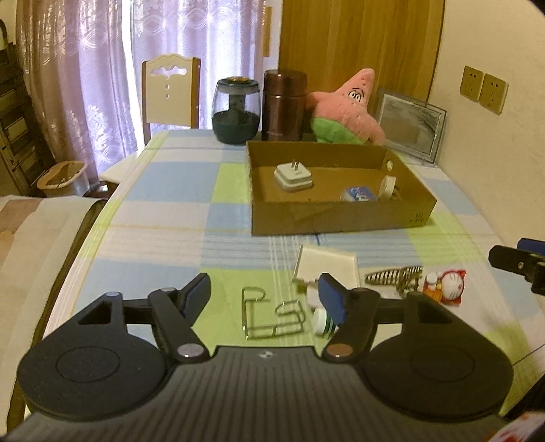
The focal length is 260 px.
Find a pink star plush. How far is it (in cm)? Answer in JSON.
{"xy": [345, 106], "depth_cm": 56.6}
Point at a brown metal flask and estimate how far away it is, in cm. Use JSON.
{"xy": [284, 86], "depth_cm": 54.3}
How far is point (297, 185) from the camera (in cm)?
47.6
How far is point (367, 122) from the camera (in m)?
0.581
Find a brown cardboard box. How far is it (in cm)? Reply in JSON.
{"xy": [337, 168], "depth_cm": 56.5}
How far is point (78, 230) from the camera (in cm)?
71.8
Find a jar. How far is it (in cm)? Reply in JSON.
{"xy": [237, 103], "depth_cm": 57.9}
